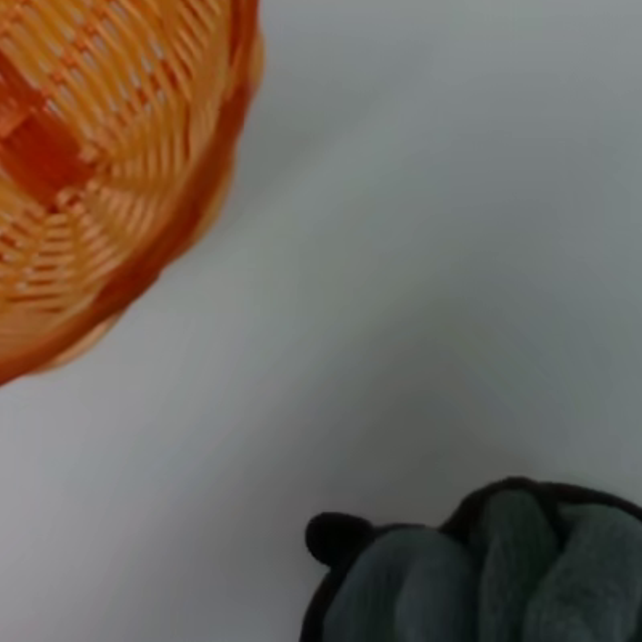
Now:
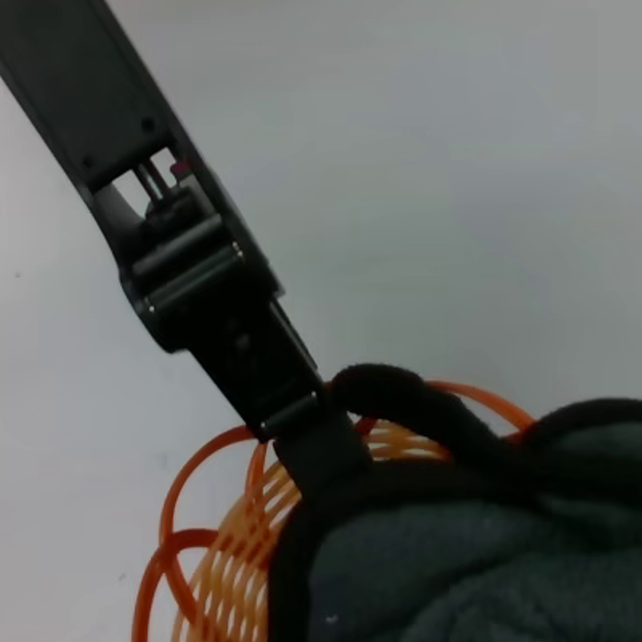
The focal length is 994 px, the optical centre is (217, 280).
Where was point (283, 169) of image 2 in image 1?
out of view
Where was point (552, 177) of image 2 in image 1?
out of view
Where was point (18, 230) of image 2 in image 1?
out of view
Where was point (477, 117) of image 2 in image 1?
out of view
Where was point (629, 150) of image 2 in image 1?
out of view
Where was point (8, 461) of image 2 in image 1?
out of view
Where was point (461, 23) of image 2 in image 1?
out of view
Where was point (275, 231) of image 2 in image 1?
out of view
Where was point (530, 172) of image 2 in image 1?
out of view
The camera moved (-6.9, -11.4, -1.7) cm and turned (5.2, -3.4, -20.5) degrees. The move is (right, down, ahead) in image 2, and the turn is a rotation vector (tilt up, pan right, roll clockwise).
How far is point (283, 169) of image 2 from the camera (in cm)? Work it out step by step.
In image 1: out of view, so can't triangulate
Depth by eye: about 40.7 cm
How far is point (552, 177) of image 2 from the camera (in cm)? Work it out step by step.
In image 1: out of view, so can't triangulate
Depth by eye: about 39.3 cm
